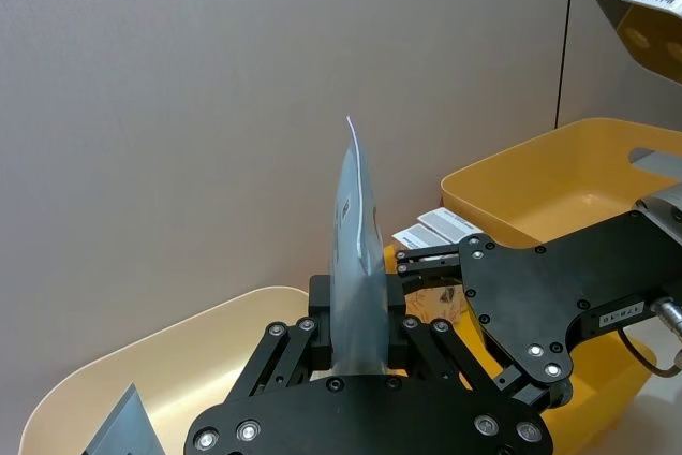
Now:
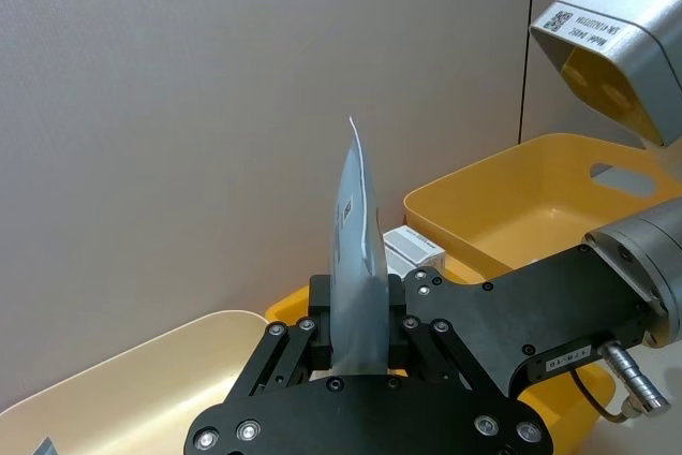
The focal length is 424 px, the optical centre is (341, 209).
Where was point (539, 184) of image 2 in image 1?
[576, 169]
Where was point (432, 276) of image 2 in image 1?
[485, 242]
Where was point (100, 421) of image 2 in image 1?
[157, 385]
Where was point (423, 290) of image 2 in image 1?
[476, 254]
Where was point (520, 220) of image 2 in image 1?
[556, 205]
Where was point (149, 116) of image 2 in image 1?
[206, 99]
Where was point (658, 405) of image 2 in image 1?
out of view
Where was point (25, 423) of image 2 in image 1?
[94, 382]
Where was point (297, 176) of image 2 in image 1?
[340, 158]
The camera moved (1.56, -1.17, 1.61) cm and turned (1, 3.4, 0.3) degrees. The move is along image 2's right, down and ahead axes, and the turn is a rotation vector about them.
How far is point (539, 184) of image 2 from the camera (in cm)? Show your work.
In image 1: (576, 169)
Lens distortion: small
With the camera's turn undone = (576, 169) rotated by (-1, -3.4, -0.3) degrees = (544, 176)
Disparity in y = 176 - 184 = -8 px, too small to triangulate
Depth ≈ 60.8 cm
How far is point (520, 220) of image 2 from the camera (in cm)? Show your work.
In image 1: (556, 205)
Lens distortion: small
With the camera's turn undone = (556, 205) rotated by (-1, -3.4, -0.3) degrees = (525, 211)
Disparity in y = 211 - 220 = -9 px, too small to triangulate
Depth ≈ 60.3 cm
